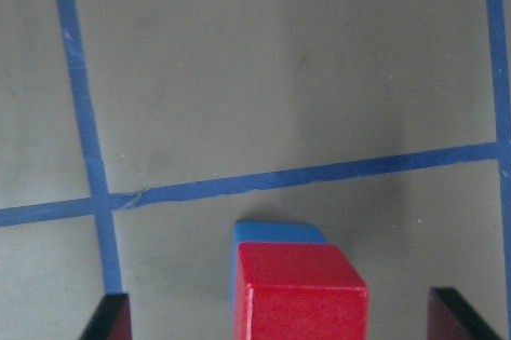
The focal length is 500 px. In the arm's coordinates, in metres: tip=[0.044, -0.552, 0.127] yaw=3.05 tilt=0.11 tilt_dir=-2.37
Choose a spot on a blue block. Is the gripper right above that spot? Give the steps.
Blue block: at (274, 233)
Spot straight below the gripper: (245, 216)
Error right in the picture ≈ 0.015 m
Error up in the picture ≈ -0.006 m
Picture right, in the arm's axes = (cos(yaw), sin(yaw)) = (cos(3.05), sin(3.05)) = (-0.996, 0.091)
Picture up, in the arm's axes = (-sin(yaw), cos(yaw)) = (-0.091, -0.996)
Move = error right × picture right + error up × picture up = 0.015 × (-0.996, 0.091) + (-0.006) × (-0.091, -0.996) = (-0.014, 0.007) m
New position = tip + move = (0.044, -0.552) + (-0.014, 0.007) = (0.030, -0.545) m
Distance to move = √((-0.014)² + 0.007²) = 0.016 m
Lined up (within 0.02 m)? 0.016 < 0.02, so yes
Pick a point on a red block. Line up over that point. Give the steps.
Red block: at (299, 309)
Spot straight below the gripper: (245, 216)
Error right in the picture ≈ 0.014 m
Error up in the picture ≈ -0.017 m
Picture right, in the arm's axes = (cos(yaw), sin(yaw)) = (cos(3.05), sin(3.05)) = (-0.996, 0.091)
Picture up, in the arm's axes = (-sin(yaw), cos(yaw)) = (-0.091, -0.996)
Move = error right × picture right + error up × picture up = 0.014 × (-0.996, 0.091) + (-0.017) × (-0.091, -0.996) = (-0.012, 0.018) m
New position = tip + move = (0.044, -0.552) + (-0.012, 0.018) = (0.032, -0.534) m
Distance to move = √((-0.012)² + 0.018²) = 0.022 m
Lined up before the move (within 0.02 m)? 0.022 ≥ 0.02, so no
